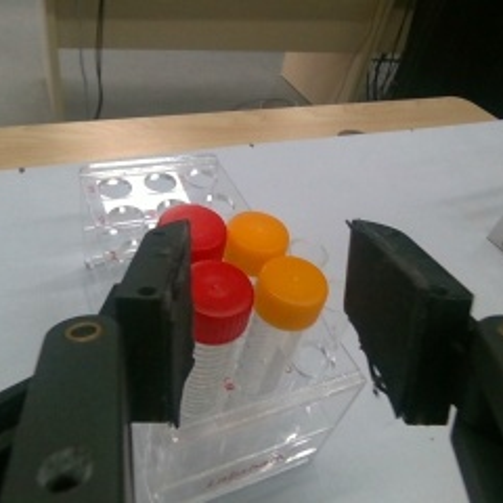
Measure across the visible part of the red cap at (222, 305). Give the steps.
Physical size ≈ 2.0 cm
Opposite edges: (222, 263), (222, 342)
Apparent size = 342 - 263 = 79 px
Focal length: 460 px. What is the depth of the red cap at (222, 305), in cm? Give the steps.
Depth = focal length · physical size / apparent size = 460 · 2.0 / 79 = 11.6 cm
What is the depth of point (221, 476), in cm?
18.3
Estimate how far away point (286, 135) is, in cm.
49.1
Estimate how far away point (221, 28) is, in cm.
149.0
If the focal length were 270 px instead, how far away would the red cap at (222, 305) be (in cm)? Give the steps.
Depth = focal length · physical size / apparent size = 270 · 2.0 / 79 = 6.8 cm
